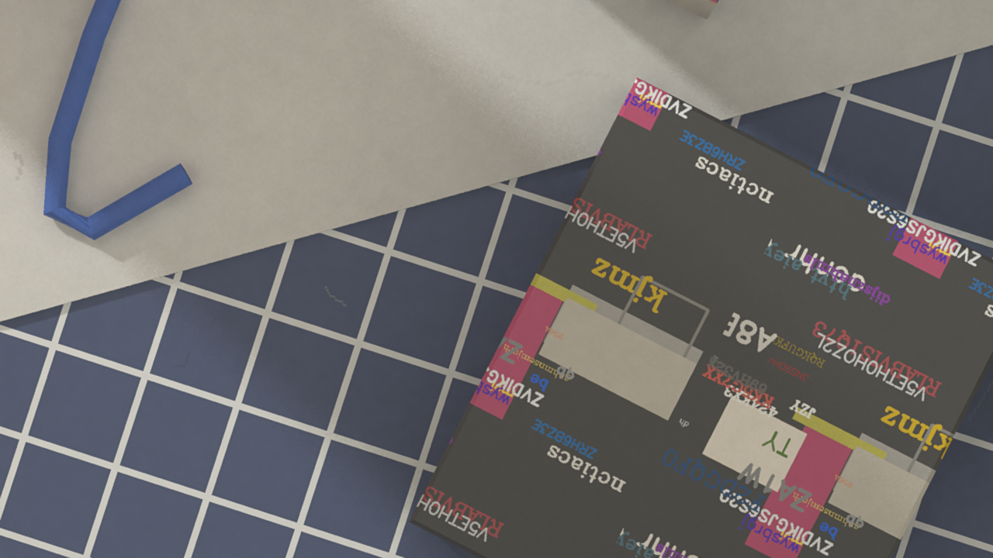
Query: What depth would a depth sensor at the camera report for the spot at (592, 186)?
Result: 64.7 centimeters
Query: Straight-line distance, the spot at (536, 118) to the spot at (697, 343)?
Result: 5.8 centimeters
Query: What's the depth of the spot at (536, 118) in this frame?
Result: 67.5 centimeters
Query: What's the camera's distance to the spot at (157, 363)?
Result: 67.6 centimeters
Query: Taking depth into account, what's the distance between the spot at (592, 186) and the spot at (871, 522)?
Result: 7.8 centimeters
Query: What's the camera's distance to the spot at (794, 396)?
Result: 64.6 centimeters
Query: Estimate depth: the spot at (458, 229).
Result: 67.6 centimeters
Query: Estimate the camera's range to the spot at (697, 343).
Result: 64.7 centimeters
